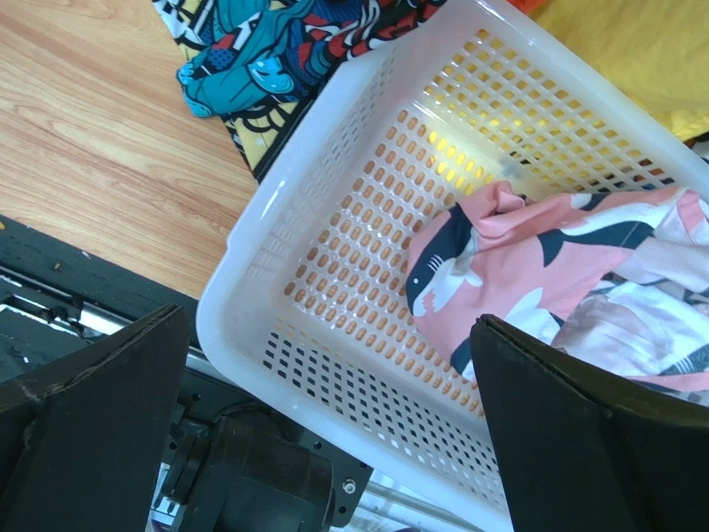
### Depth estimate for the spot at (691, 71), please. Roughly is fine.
27 centimeters

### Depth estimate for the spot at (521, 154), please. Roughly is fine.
36 centimeters

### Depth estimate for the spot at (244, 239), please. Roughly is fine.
25 centimeters

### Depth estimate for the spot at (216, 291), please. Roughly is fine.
25 centimeters

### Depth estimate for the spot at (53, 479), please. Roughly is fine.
7 centimeters

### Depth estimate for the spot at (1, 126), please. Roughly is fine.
32 centimeters

